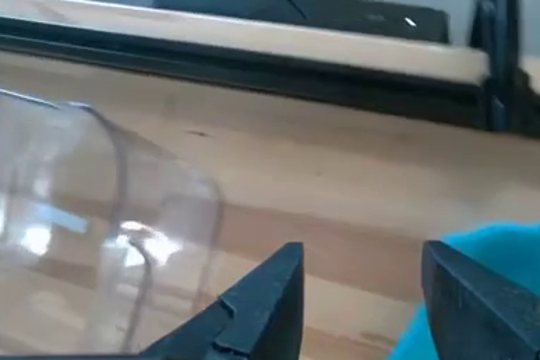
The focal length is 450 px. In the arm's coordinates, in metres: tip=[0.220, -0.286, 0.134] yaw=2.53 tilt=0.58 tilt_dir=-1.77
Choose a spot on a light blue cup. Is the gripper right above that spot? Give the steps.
Light blue cup: pixel (529, 251)
Where the gripper would land: (410, 258)
Gap right in the image ≈ 0.055 m
Gap up in the image ≈ 0.003 m
Image right, in the arm's axes = (cos(yaw), sin(yaw)) = (cos(2.53), sin(2.53)) = (-0.819, 0.574)
Image up, in the arm's axes = (-sin(yaw), cos(yaw)) = (-0.574, -0.819)
Move = gap right × image right + gap up × image up = 0.055 × (-0.819, 0.574) + 0.003 × (-0.574, -0.819) = (-0.047, 0.029) m
Target = tip + move = (0.220, -0.286) + (-0.047, 0.029) = (0.173, -0.257) m
Distance to move = √((-0.047)² + 0.029²) = 0.055 m
Lined up (within 0.02 m)? 0.055 ≥ 0.02, so no
